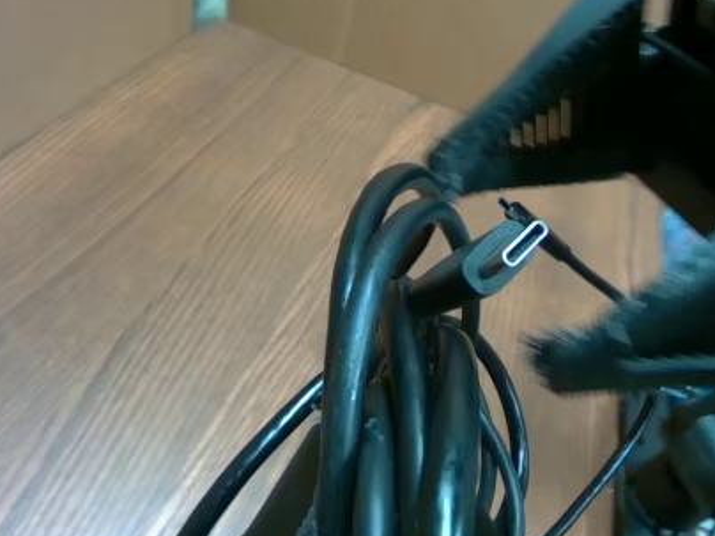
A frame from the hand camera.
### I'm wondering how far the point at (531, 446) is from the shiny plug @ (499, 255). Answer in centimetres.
50 centimetres

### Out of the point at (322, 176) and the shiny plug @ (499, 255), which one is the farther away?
the point at (322, 176)

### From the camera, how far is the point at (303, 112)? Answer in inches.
33 inches

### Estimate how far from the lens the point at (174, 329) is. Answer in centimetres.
57 centimetres

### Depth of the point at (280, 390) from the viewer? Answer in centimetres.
55 centimetres

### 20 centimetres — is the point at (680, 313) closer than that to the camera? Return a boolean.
true

